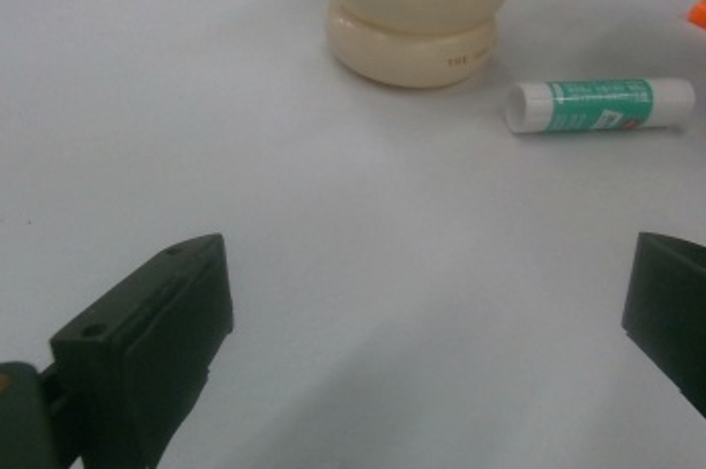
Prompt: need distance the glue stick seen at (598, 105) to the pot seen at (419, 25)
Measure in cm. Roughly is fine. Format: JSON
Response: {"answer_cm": 10}

